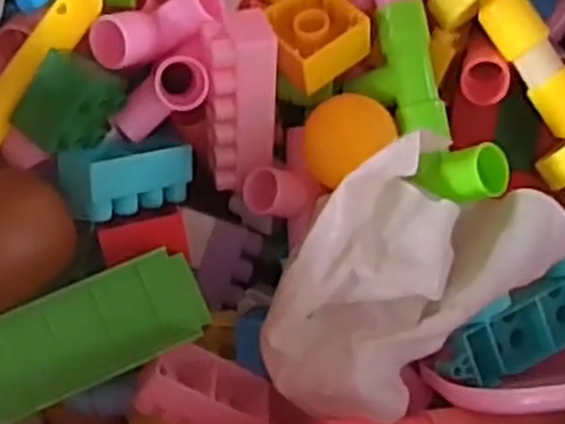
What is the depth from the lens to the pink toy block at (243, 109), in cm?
31.9
